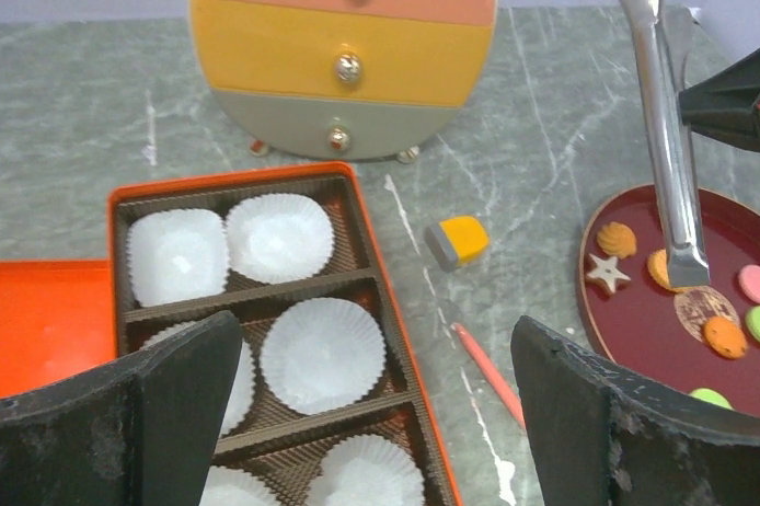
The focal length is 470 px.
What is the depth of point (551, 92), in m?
0.612
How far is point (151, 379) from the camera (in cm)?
9.6
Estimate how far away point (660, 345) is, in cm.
45.0
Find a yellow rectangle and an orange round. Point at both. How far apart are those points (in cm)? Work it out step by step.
Yellow rectangle: pixel (269, 48), depth ≈ 35.5 cm
Orange round: pixel (724, 336), depth ≈ 45.9 cm
Difference in the image plane ≈ 47.9 cm
Depth difference = 45.9 − 35.5 = 10.4 cm
Straight-line distance = √(difference in the image plane² + depth difference²) = √(47.9² + 10.4²) = 49.0 cm
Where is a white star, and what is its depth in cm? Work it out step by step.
Pixel: (605, 274)
Edge pixels: (591, 254), (616, 287)
Apparent size = √((616 − 591)² + (287 − 254)²) = 41 px
Real size ≈ 4.0 cm
Depth = focal length × real size ÷ apparent size = 470 × 4.0 ÷ 41 = 45.9 cm
